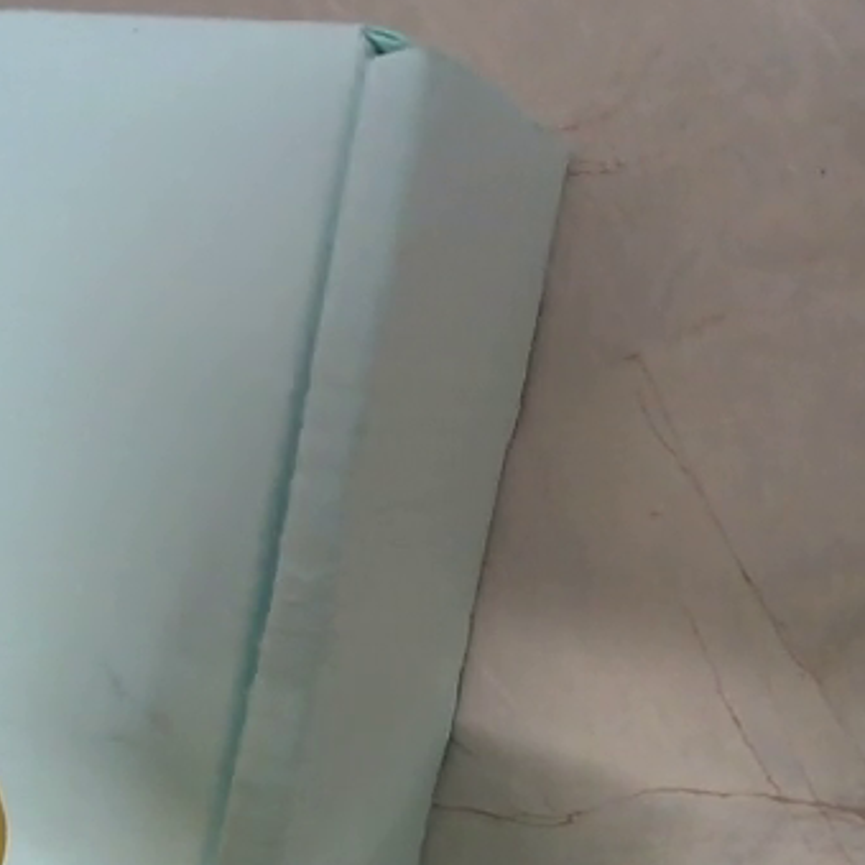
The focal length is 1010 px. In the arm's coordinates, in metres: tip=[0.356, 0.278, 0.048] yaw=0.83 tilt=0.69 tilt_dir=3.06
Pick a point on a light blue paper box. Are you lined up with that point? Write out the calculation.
Light blue paper box: pixel (95, 343)
Where the gripper would land if lowered vertically: (609, 712)
Gap right in the picture ~ -0.043 m
Gap up in the picture ~ 0.044 m
Picture right, in the arm's axes = (cos(yaw), sin(yaw)) = (cos(0.83), sin(0.83)) = (0.675, 0.738)
Picture up, in the arm's axes = (-sin(yaw), cos(yaw)) = (-0.738, 0.675)
Move = gap right * picture right + gap up * picture up = -0.043 * (0.675, 0.738) + 0.044 * (-0.738, 0.675) = (-0.061, -0.002) m
Goal = tip + move = (0.356, 0.278) + (-0.061, -0.002) = (0.295, 0.276) m
Distance to move = sqrt((-0.061)**2 + (-0.002)**2) = 0.061 m
Lined up (within 0.02 m)? 0.061 >= 0.02, so no
